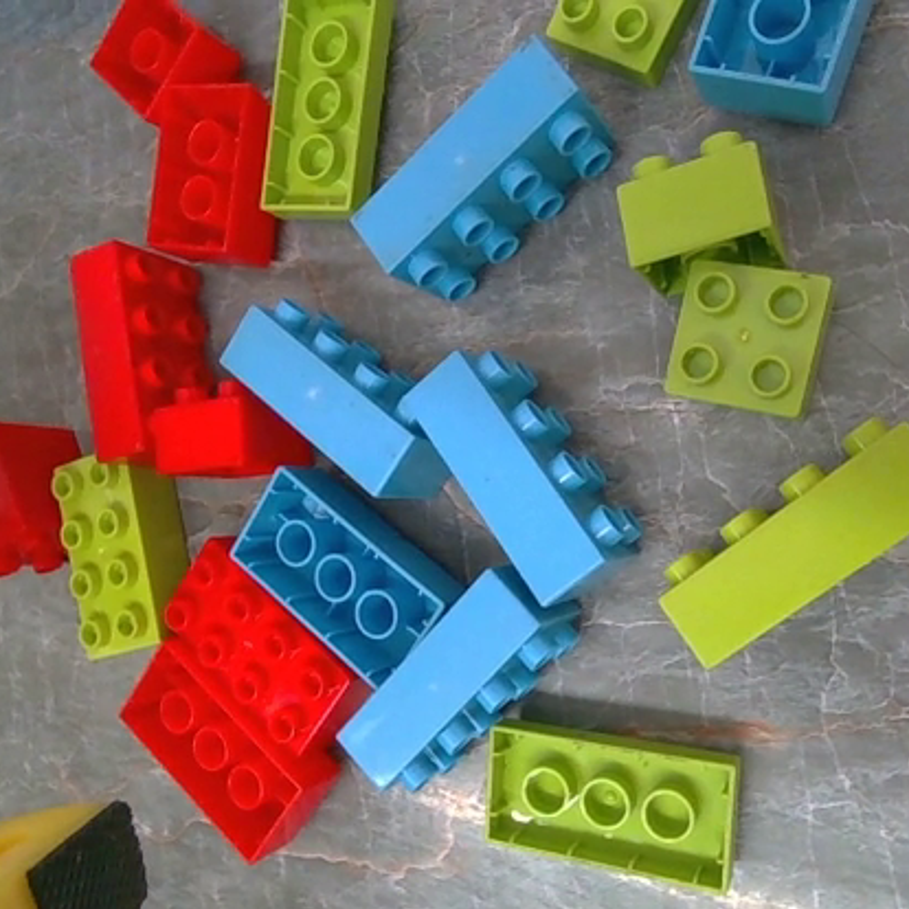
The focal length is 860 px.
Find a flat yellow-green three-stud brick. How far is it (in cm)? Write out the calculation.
Pixel: (613, 806)
Endpoints: (485, 786), (737, 825)
Size in pixels = √((737 - 485)² + (825 - 786)²) = 255 px
True size ≈ 6.5 cm
Depth = focal length × true size / size in pixels = 860 × 6.5 / 255 = 21.9 cm
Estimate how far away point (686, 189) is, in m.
0.19
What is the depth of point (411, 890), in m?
0.25
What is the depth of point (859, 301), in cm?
20.3
